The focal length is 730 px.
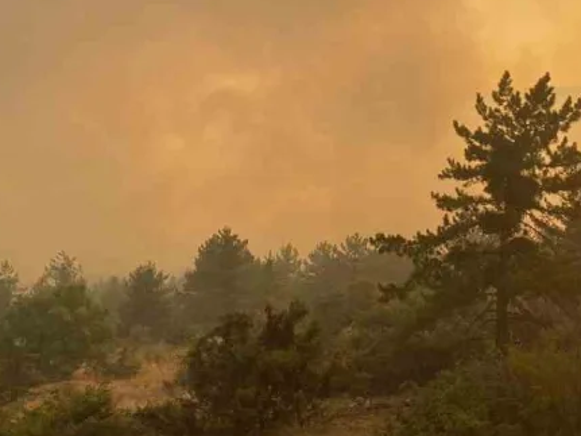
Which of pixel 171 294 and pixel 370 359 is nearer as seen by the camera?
pixel 370 359

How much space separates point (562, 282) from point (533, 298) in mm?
1880

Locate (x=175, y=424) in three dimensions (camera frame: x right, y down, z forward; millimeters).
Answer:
(-2905, 5116, 18867)

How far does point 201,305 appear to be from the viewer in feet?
192

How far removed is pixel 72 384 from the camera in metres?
36.9

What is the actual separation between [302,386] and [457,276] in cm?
523

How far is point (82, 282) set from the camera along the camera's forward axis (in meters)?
42.3

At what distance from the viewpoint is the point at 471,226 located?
20781 millimetres

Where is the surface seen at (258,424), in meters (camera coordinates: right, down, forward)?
(-0.85, 5.13, 19.03)

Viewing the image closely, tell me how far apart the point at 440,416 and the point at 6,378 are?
29.4m

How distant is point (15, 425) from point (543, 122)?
53.2ft

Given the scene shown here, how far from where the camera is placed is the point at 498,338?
20867 millimetres

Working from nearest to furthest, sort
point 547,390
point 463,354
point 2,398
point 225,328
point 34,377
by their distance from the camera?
point 547,390
point 225,328
point 463,354
point 2,398
point 34,377

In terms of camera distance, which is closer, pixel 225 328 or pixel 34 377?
pixel 225 328

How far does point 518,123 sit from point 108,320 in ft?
99.1

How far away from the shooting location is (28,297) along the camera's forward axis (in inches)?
1654

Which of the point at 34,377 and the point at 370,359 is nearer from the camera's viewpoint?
the point at 370,359

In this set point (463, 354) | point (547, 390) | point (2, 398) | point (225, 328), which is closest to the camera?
point (547, 390)

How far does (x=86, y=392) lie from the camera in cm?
2061

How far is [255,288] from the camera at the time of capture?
60.1 metres

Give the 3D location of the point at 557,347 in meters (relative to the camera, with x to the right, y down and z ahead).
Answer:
(6.15, 2.94, 17.58)

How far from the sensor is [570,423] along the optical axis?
50.0 feet

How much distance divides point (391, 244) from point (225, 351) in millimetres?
5744
